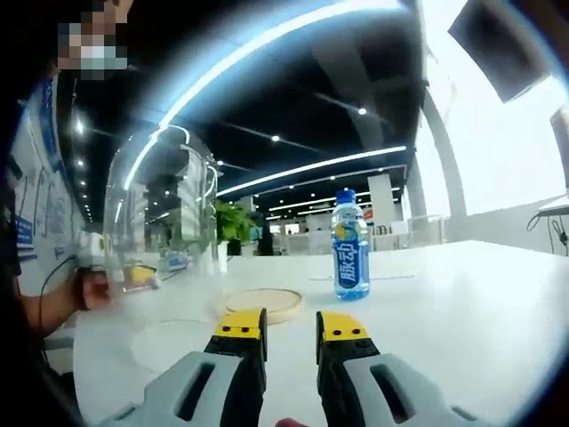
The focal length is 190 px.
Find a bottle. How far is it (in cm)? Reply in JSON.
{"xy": [350, 251], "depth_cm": 32.1}
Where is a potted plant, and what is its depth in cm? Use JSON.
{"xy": [234, 222], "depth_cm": 68.0}
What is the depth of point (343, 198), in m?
0.345
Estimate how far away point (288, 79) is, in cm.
210.3
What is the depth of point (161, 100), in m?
1.778
